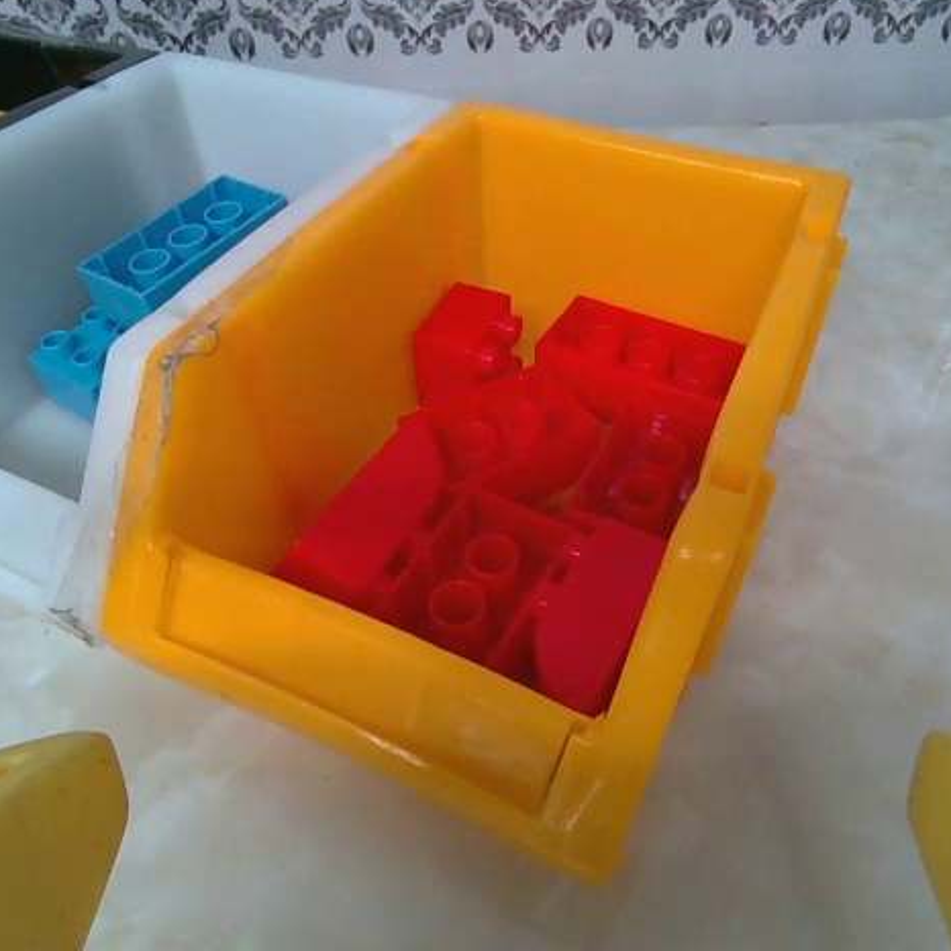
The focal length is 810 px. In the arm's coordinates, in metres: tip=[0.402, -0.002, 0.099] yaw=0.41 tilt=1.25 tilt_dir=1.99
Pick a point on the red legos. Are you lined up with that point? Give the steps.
Red legos: at (515, 503)
Spot straight below the gripper: below the image
Gap right in the image ≈ -0.002 m
Gap up in the image ≈ 0.106 m
Image right, in the arm's axes = (cos(yaw), sin(yaw)) = (cos(0.41), sin(0.41)) = (0.917, 0.399)
Image up, in the arm's axes = (-sin(yaw), cos(yaw)) = (-0.399, 0.917)
Move = gap right · image right + gap up · image up = -0.002 · (0.917, 0.399) + 0.106 · (-0.399, 0.917) = (-0.044, 0.096) m
Goal = tip + move = (0.402, -0.002) + (-0.044, 0.096) = (0.358, 0.094) m
Length of the move = √((-0.044)² + 0.096²) = 0.106 m
Lined up (within 0.02 m)? 0.106 ≥ 0.02, so no
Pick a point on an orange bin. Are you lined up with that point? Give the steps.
Orange bin: at (372, 676)
Spot straight below the gripper: below the image
Gap right in the image ≈ -0.030 m
Gap up in the image ≈ 0.041 m
Image right, in the arm's axes = (cos(yaw), sin(yaw)) = (cos(0.41), sin(0.41)) = (0.917, 0.399)
Image up, in the arm's axes = (-sin(yaw), cos(yaw)) = (-0.399, 0.917)
Move = gap right · image right + gap up · image up = -0.030 · (0.917, 0.399) + 0.041 · (-0.399, 0.917) = (-0.044, 0.026) m
Goal = tip + move = (0.402, -0.002) + (-0.044, 0.026) = (0.358, 0.024) m
Length of the move = √((-0.044)² + 0.026²) = 0.051 m
Lined up (within 0.02 m)? 0.051 ≥ 0.02, so no
